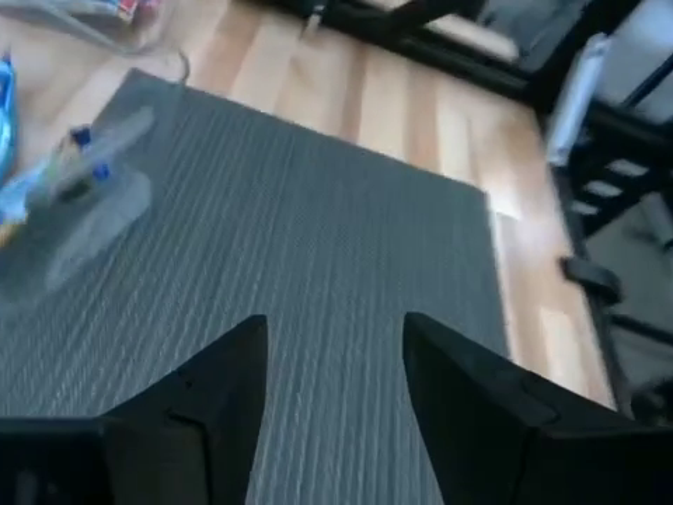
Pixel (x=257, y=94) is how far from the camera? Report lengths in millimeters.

Around 442 mm.

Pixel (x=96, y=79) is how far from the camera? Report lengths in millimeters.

Around 375 mm.

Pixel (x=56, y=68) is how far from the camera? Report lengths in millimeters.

Around 366 mm.

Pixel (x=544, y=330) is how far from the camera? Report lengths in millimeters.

Around 392 mm.

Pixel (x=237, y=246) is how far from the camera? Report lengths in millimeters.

Around 328 mm.

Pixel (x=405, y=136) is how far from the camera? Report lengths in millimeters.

Around 488 mm.

